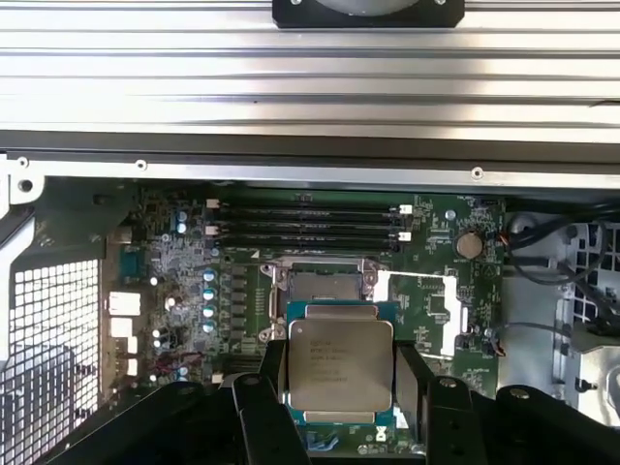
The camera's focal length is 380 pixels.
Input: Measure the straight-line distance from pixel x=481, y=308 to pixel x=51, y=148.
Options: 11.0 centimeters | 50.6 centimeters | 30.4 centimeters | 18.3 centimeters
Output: 30.4 centimeters
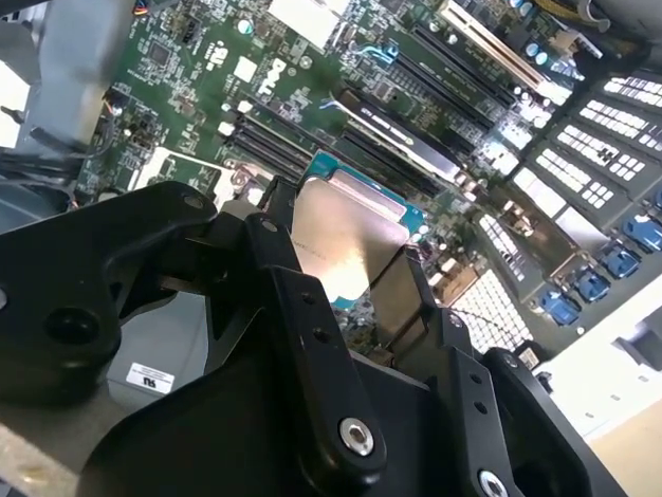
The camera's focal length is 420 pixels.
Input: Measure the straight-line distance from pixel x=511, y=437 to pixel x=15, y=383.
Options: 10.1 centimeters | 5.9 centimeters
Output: 10.1 centimeters
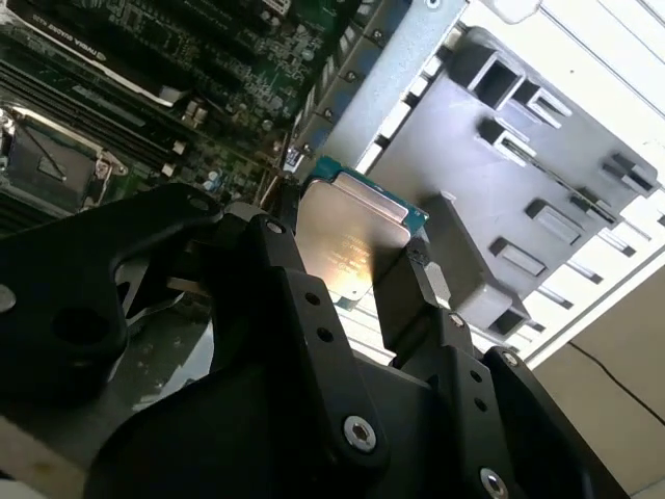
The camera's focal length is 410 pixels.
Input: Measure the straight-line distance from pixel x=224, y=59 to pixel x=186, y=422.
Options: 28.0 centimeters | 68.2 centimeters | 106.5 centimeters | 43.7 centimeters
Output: 28.0 centimeters
